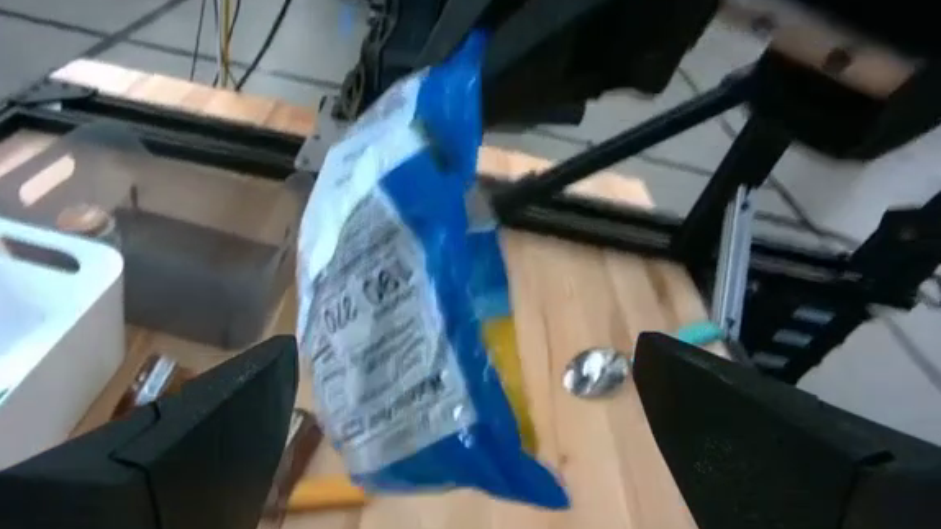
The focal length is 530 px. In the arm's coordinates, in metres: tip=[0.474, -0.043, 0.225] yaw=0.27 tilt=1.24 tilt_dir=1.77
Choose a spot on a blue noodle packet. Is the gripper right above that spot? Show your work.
Blue noodle packet: pixel (400, 264)
Where the gripper would land: (470, 354)
Offset right in the picture ≈ -0.017 m
Offset up in the picture ≈ 0.007 m
Picture right, in the arm's axes = (cos(yaw), sin(yaw)) = (cos(0.27), sin(0.27)) = (0.964, 0.267)
Picture up, in the arm's axes = (-sin(yaw), cos(yaw)) = (-0.267, 0.964)
Move = offset right * picture right + offset up * picture up = -0.017 * (0.964, 0.267) + 0.007 * (-0.267, 0.964) = (-0.018, 0.002) m
New position = tip + move = (0.474, -0.043) + (-0.018, 0.002) = (0.456, -0.041) m
Length of the move = sqrt((-0.018)^2 + 0.002^2) = 0.018 m
Lined up (within 0.02 m)? 0.018 < 0.02, so yes
